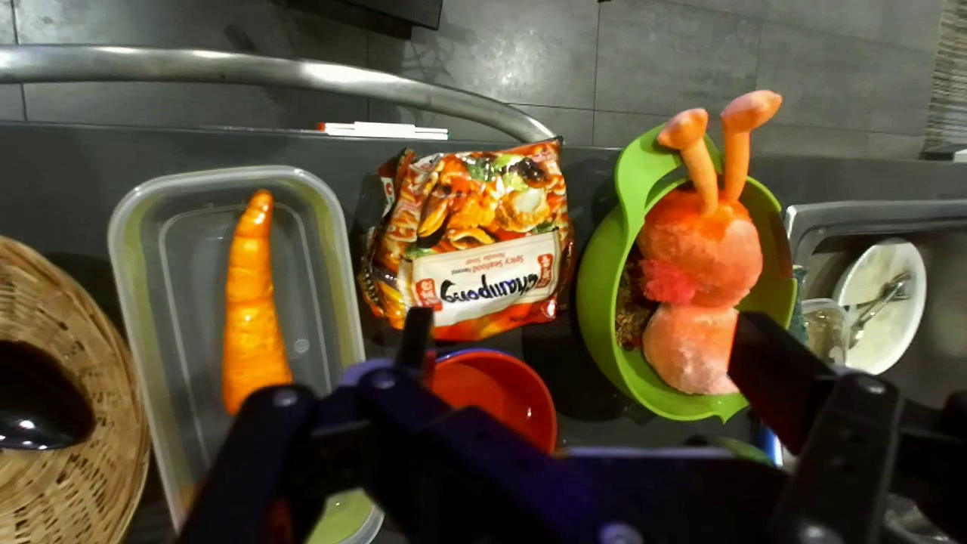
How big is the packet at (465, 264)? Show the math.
Actual size ≈ 12.7 cm
Edges: (457, 153), (471, 340)
Apparent size = sqrt((471 - 457)^2 + (340 - 153)^2) = 188 px
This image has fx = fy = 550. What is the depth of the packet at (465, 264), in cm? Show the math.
Distance = focal length * actual size / apparent size = 550 * 12.7 / 188 = 37.2 cm
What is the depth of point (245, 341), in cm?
31.9
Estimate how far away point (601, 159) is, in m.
0.455
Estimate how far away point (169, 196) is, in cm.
31.7
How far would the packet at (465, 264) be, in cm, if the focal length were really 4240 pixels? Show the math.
Distance = focal length * actual size / apparent size = 4240 * 12.7 / 188 = 286.4 cm
